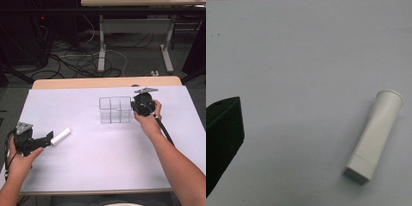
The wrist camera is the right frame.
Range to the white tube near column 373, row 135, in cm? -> 15.4cm
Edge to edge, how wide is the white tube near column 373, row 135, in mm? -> 19mm
